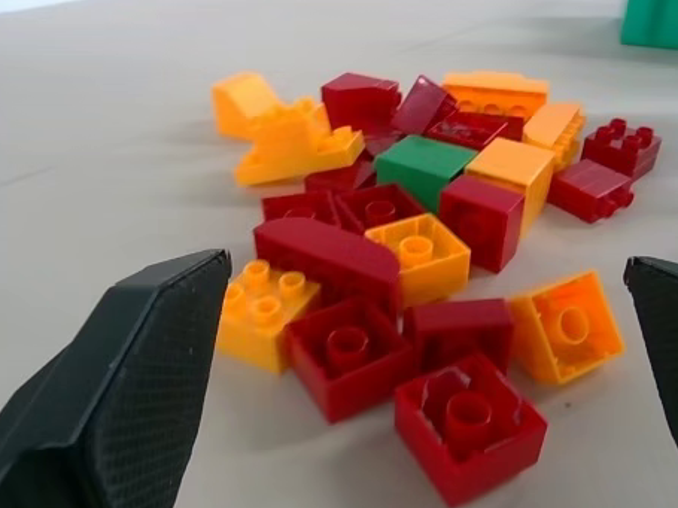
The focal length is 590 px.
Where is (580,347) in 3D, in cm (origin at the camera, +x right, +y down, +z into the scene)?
(8.1, 3.2, 19.1)

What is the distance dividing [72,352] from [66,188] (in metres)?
0.269

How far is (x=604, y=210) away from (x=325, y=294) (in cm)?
14.2

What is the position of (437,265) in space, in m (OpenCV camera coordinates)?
(0.034, 0.004, 0.203)

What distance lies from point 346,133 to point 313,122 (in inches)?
0.65

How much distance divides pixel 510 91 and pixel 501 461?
0.224 meters

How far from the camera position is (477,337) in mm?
179

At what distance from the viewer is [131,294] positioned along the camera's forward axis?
7.6 cm

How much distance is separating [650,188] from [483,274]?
0.125 m

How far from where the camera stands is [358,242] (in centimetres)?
20.9

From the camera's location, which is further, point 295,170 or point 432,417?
point 295,170

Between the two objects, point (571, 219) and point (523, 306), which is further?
point (571, 219)

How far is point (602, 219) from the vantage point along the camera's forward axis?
27.4 centimetres

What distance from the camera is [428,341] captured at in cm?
17.9

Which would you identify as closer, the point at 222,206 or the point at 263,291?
the point at 263,291

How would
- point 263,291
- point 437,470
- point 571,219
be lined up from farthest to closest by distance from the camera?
point 571,219
point 263,291
point 437,470

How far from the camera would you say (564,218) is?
0.276 m

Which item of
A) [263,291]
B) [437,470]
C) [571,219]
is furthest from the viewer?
[571,219]

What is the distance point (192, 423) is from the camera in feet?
0.287

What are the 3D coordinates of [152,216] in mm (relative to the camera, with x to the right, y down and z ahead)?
(-88, -18, 286)

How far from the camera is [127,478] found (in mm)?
67

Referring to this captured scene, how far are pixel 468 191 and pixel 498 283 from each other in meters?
0.040

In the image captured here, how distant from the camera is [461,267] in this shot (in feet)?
0.687
